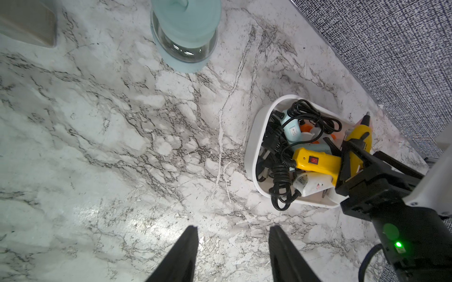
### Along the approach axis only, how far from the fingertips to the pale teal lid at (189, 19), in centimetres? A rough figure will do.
12 centimetres

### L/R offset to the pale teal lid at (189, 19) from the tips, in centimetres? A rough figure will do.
left by 4 centimetres

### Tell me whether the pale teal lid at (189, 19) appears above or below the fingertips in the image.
above

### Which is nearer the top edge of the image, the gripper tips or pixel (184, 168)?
pixel (184, 168)

